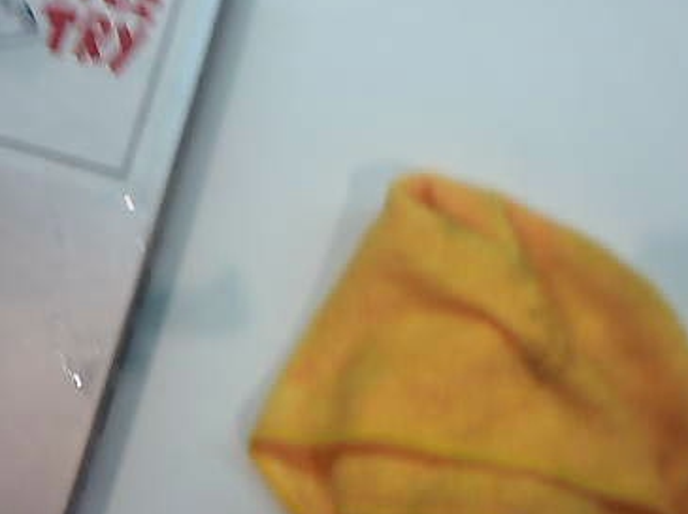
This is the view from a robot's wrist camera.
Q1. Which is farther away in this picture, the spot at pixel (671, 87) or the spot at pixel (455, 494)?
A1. The spot at pixel (671, 87)

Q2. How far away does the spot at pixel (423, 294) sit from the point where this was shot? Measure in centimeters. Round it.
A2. 28 centimetres

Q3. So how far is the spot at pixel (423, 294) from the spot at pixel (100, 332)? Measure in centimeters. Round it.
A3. 11 centimetres

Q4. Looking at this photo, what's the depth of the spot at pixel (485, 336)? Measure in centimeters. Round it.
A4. 27 centimetres

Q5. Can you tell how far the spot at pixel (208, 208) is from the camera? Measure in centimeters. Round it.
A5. 31 centimetres

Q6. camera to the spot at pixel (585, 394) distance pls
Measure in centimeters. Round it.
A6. 28 centimetres

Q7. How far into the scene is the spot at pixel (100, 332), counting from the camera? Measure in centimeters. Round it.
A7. 29 centimetres

